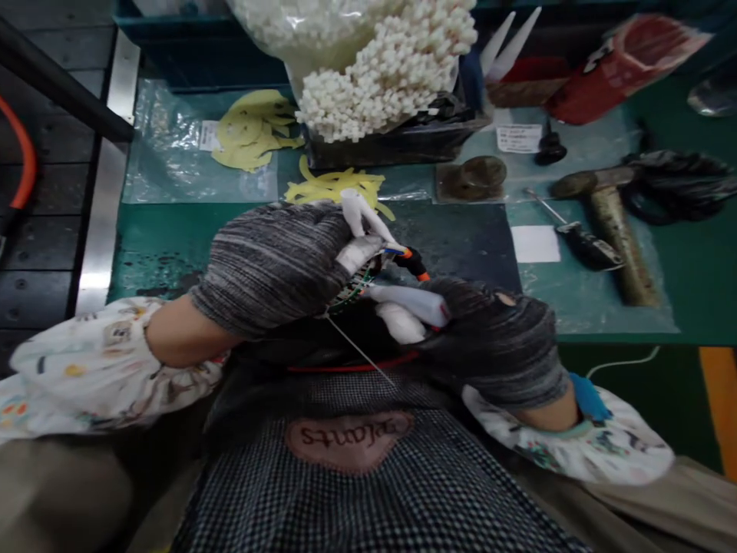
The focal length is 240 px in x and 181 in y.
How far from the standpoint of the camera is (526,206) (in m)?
0.355

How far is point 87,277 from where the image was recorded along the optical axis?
0.248 meters

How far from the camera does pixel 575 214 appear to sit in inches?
14.46

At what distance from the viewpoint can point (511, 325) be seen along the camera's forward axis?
0.151 m

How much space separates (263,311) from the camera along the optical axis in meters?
0.131

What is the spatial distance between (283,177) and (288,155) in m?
0.044

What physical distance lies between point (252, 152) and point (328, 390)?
1.421 feet

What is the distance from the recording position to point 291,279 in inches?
5.05

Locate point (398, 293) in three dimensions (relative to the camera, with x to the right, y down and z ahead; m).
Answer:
(0.020, 0.017, 0.186)

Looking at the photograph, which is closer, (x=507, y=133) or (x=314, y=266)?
(x=314, y=266)

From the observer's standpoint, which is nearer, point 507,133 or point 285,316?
point 285,316

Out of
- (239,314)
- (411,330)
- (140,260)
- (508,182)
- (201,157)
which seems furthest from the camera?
(508,182)

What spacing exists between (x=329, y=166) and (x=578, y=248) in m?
0.326

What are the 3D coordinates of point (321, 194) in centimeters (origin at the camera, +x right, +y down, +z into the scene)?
(-6.2, -14.0, 30.4)

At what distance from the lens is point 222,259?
0.130m

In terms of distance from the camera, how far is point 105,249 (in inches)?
9.96

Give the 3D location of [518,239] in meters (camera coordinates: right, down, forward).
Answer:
(0.177, -0.060, 0.342)

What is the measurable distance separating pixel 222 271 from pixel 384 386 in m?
0.305

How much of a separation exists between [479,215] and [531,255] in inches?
3.48

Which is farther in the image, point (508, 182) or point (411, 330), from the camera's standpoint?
point (508, 182)

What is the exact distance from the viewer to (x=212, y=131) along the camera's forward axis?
0.957 ft

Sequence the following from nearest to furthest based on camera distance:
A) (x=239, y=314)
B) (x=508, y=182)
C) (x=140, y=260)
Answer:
(x=239, y=314) → (x=140, y=260) → (x=508, y=182)

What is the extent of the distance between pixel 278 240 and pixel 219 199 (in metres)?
0.237
